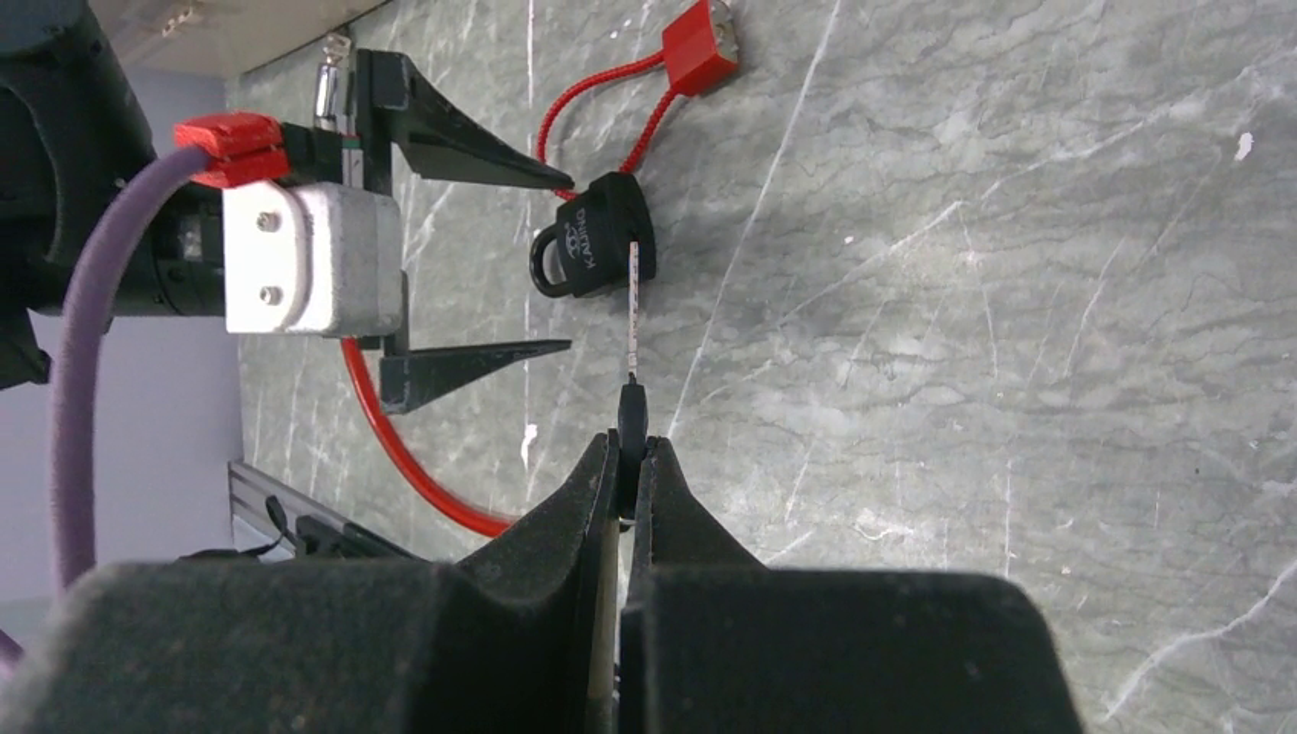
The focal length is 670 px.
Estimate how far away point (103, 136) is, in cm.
20.6
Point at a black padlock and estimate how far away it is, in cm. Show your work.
Location: (601, 220)
Opposite edges: (578, 195), (601, 287)
Size in pixels = sqrt((601 - 578)^2 + (287 - 195)^2) = 95 px
Real size ≈ 5.1 cm
Distance from the camera = focal length * real size / size in pixels = 670 * 5.1 / 95 = 36.0 cm
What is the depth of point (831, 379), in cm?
29.7
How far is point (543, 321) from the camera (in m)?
0.414
